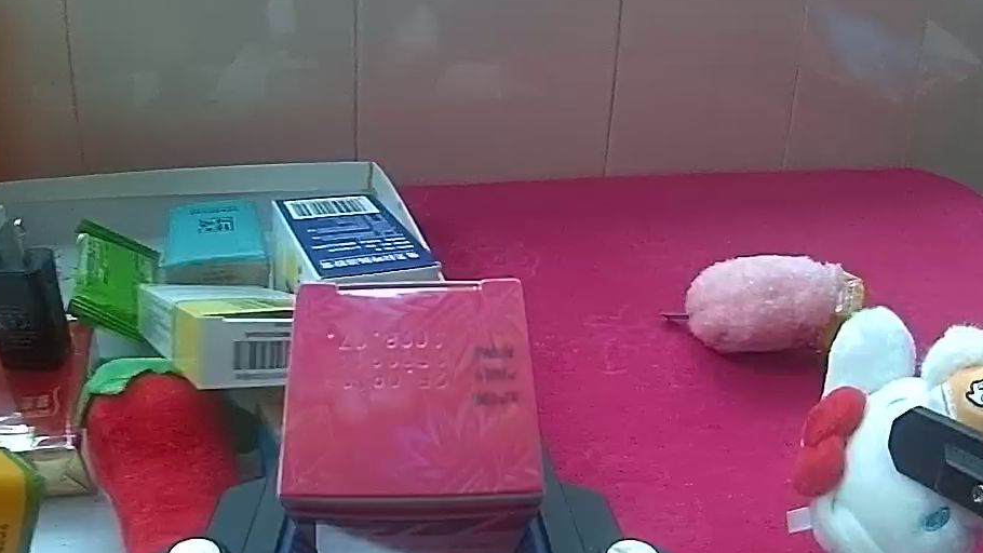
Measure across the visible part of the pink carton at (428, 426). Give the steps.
Real size ~ 3.2 cm
Endpoints: (283, 430), (536, 424)
Size in the image = sqrt((536 - 283)**2 + (430 - 424)**2) = 253 px
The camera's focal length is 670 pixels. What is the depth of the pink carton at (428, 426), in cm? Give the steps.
Distance from the camera = focal length * real size / size in the image = 670 * 3.2 / 253 = 8.5 cm
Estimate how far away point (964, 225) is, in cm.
44.8
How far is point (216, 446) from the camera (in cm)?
18.4
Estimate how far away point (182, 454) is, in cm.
17.4
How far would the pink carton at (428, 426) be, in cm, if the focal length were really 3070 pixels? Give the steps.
Distance from the camera = focal length * real size / size in the image = 3070 * 3.2 / 253 = 38.8 cm
